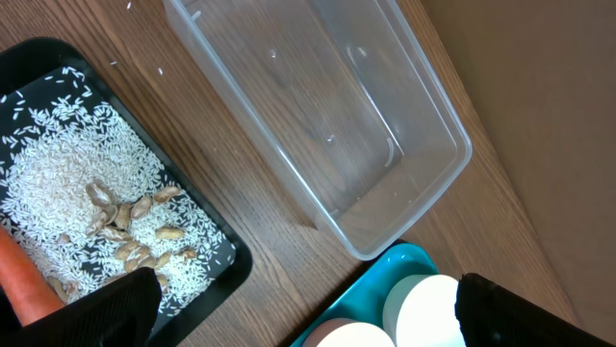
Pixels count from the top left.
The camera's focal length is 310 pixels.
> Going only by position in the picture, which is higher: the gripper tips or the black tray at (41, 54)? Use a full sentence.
The black tray at (41, 54) is higher in the picture.
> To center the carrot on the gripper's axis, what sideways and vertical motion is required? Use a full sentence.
Centering the claw on the carrot means moving it 22.1 cm to the left and 13.0 cm down.
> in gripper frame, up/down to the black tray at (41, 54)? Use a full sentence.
The up/down offset of the black tray at (41, 54) from the tool axis, in the gripper frame, is 4.8 cm up.
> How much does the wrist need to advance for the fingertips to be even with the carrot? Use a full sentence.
The axial distance from the jaws to the carrot is 10.9 cm.
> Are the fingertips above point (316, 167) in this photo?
No.
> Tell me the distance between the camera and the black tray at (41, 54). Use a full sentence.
Along the camera's viewing axis, the black tray at (41, 54) is 25.8 cm out.
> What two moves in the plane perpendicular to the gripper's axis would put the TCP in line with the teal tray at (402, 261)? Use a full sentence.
It's 12.6 cm to the right and 21.8 cm down in the gripper's frame.
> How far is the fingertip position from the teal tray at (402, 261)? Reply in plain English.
Straight-line range from the fingertips to the teal tray at (402, 261): 35.8 cm.
